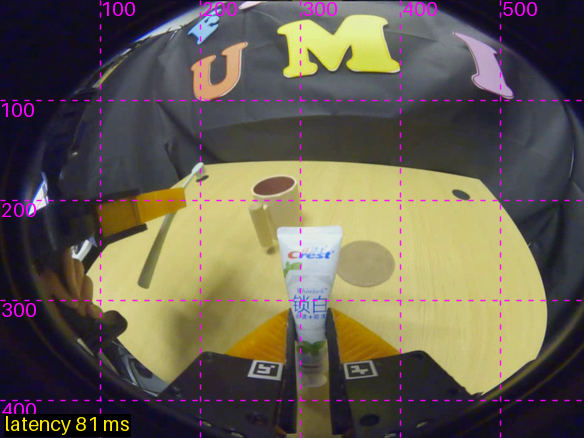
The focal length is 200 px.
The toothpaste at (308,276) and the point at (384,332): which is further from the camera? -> the point at (384,332)
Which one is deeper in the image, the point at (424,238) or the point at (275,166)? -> the point at (275,166)
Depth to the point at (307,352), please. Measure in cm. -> approx. 11.0 centimeters
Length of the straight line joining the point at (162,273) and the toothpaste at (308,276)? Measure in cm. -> approx. 34.6 centimeters
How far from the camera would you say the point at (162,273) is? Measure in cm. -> approx. 31.2 centimeters
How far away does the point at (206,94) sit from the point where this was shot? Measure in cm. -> approx. 59.6 centimeters
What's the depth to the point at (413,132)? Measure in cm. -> approx. 42.3 centimeters
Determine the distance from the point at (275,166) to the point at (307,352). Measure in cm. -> approx. 60.0 centimeters
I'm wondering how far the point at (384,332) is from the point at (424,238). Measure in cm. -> approx. 20.0 centimeters
